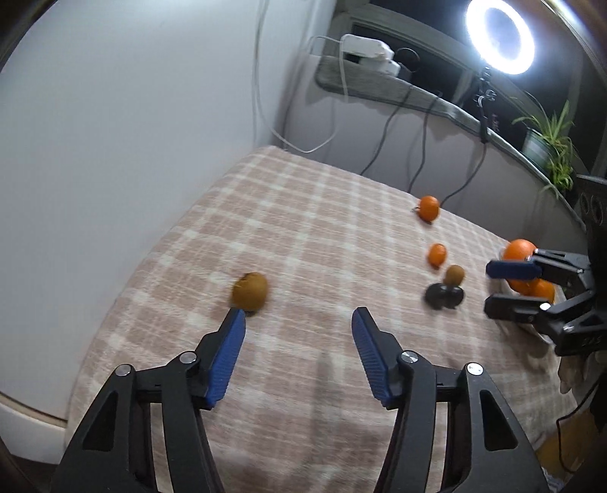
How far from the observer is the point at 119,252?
0.436 feet

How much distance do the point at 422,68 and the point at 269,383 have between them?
150.4 cm

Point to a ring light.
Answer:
[500, 36]

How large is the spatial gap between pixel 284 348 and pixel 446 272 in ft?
0.639

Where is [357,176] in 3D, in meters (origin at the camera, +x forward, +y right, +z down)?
(0.360, 0.097, -0.123)

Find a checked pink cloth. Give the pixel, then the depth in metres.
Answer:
(323,227), 0.244 metres

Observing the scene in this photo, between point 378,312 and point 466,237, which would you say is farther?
point 466,237

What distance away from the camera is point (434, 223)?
31.4 cm

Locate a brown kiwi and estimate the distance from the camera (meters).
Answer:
(250,291), 0.145 meters

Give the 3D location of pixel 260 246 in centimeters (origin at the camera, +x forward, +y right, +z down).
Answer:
(20.4, -3.3, -0.5)

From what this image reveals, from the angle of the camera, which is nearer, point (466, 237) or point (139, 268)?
point (139, 268)

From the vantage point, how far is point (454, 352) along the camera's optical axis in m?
0.158

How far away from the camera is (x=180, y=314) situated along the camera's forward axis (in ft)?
0.461

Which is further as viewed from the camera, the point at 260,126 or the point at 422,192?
the point at 422,192

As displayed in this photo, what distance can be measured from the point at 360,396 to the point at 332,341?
44 mm

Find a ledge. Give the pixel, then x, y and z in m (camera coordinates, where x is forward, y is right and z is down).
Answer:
[379,88], at (0.390, 0.174, -0.350)

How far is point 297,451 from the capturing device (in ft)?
0.308

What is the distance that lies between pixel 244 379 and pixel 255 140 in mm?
360

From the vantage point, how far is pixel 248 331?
14.5 cm

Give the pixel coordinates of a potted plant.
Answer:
(552, 144)

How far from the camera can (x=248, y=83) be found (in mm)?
241

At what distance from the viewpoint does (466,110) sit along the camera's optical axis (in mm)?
863
